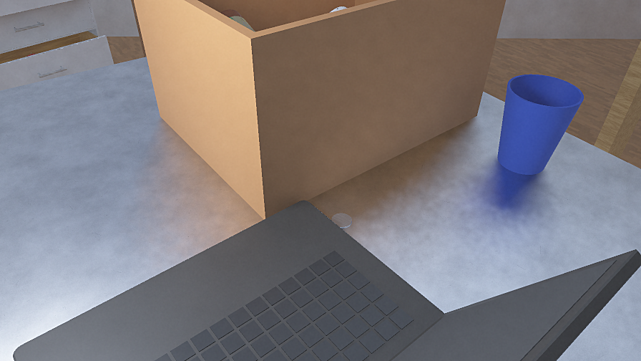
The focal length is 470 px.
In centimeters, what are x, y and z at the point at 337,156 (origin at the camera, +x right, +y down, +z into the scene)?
(2.1, -2.9, 57.5)

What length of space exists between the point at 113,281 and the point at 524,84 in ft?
1.812

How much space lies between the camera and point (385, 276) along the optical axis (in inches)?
18.60

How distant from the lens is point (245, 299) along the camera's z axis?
1.473 feet

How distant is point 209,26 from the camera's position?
47.3 centimetres

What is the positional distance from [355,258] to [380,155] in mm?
188

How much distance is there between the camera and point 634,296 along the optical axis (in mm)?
471

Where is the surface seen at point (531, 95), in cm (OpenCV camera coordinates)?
(28.4, -11.4, 63.2)

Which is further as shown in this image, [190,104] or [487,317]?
[190,104]

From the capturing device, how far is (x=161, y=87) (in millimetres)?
674

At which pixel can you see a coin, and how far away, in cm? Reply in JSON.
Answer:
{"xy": [342, 220], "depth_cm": 55.1}

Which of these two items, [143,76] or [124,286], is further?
[143,76]

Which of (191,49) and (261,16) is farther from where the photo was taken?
(261,16)

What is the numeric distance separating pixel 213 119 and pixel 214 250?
15.9 centimetres

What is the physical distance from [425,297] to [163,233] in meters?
0.295

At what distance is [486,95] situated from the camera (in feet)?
2.633

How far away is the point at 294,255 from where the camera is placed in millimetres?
494

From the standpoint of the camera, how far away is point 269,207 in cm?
54.3

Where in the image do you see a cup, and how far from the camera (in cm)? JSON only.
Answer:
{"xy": [535, 122], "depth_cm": 57.1}
